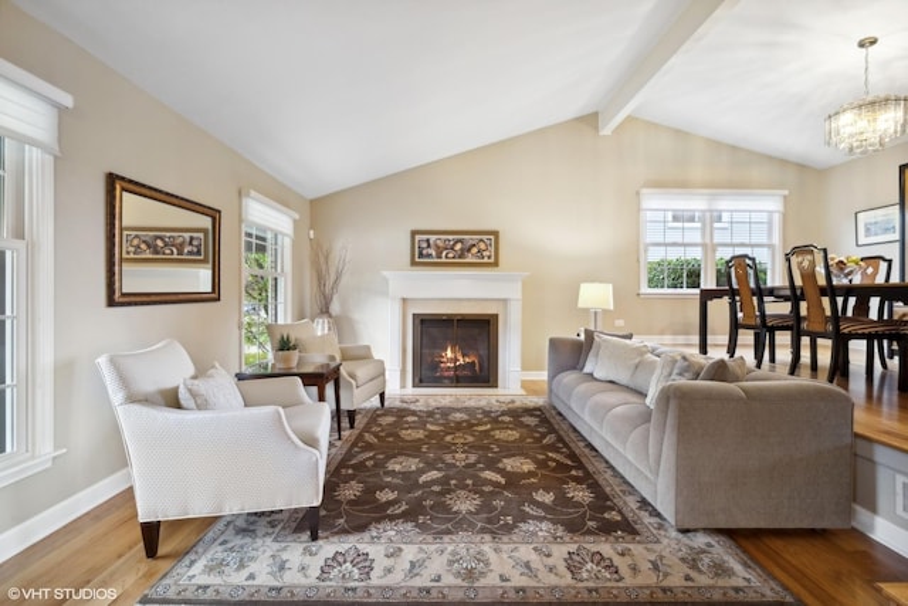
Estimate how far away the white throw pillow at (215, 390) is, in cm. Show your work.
Edge pixels: (178, 396), (242, 396)
Real span ~ 31.2 cm
Span in the image = 242 - 178 = 64 px
Focal length ~ 410 px
Distance from the camera = focal length * real span / span in the image = 410 * 31.2 / 64 = 199.9 cm
